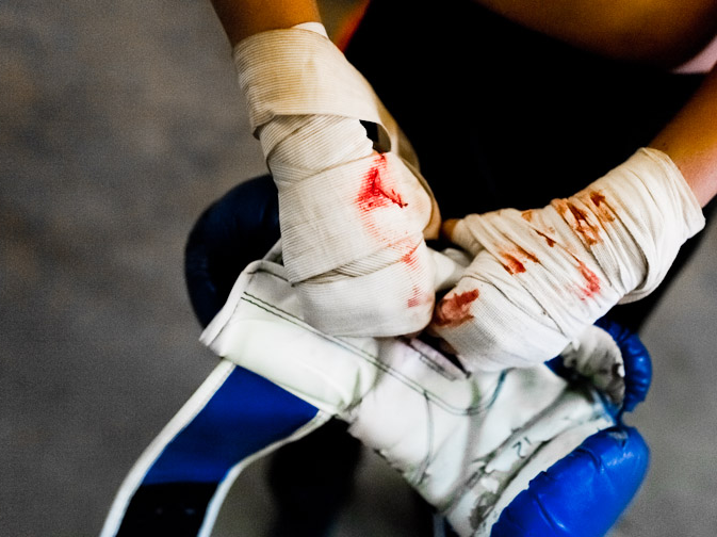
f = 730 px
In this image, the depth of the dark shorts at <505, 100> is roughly 52 cm.
